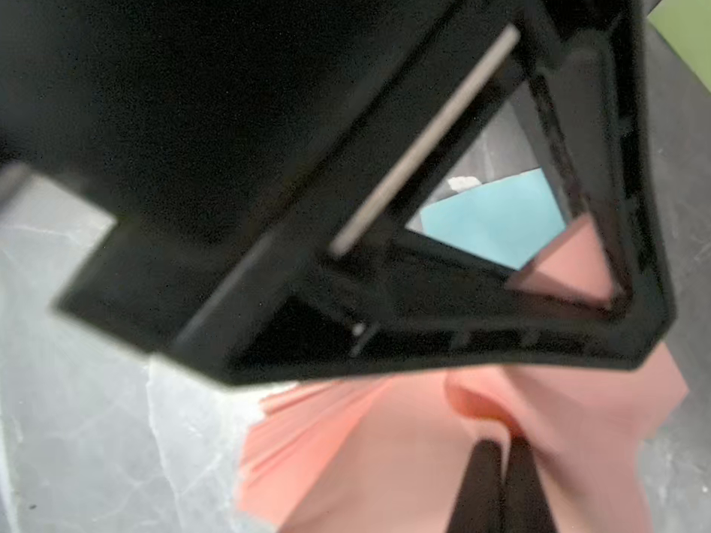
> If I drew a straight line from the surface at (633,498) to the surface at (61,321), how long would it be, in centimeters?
approximately 18.6 cm
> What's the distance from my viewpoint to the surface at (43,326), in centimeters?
approximately 20.6 cm
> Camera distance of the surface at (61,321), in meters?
approximately 0.205 m
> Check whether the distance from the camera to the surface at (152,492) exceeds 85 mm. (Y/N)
Y
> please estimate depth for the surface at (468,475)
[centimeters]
approximately 8.6 cm
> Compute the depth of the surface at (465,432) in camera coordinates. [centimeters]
approximately 9.7 cm
